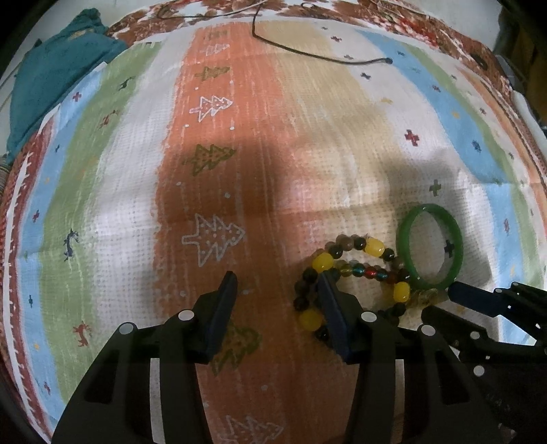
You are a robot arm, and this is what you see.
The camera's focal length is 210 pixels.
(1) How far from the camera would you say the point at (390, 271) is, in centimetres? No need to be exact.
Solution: 13 centimetres
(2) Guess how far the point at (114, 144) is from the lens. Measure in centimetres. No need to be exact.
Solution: 15 centimetres
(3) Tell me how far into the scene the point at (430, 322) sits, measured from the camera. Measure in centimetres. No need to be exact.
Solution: 10 centimetres
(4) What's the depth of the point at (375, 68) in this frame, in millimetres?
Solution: 209 millimetres
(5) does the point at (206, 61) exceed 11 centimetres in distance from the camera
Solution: yes
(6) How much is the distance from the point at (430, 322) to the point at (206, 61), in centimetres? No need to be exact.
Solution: 35 centimetres
